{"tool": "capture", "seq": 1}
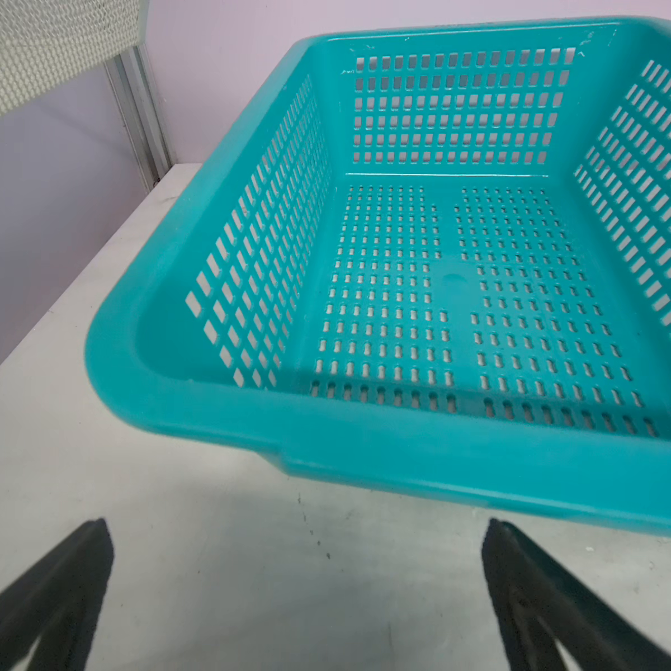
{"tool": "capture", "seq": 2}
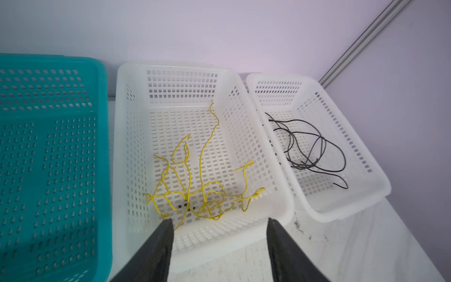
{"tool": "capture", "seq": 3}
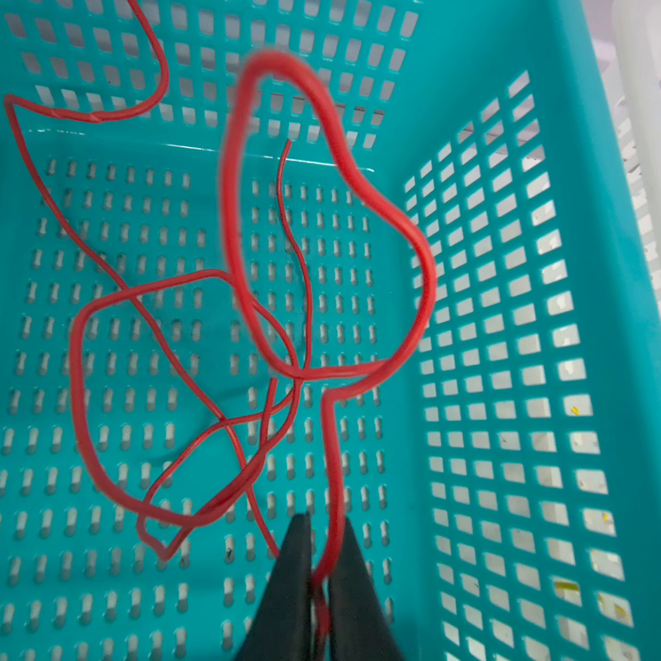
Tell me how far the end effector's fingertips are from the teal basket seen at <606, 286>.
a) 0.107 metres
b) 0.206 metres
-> a
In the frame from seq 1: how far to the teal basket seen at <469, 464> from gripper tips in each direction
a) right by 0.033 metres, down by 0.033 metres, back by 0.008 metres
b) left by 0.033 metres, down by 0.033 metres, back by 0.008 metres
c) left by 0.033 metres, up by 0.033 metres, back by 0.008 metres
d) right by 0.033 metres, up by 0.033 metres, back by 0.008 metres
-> d
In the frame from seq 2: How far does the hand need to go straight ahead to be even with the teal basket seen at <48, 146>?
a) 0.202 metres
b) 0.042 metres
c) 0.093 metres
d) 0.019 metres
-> a
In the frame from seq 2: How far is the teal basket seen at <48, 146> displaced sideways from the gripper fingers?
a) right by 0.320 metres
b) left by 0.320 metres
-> b
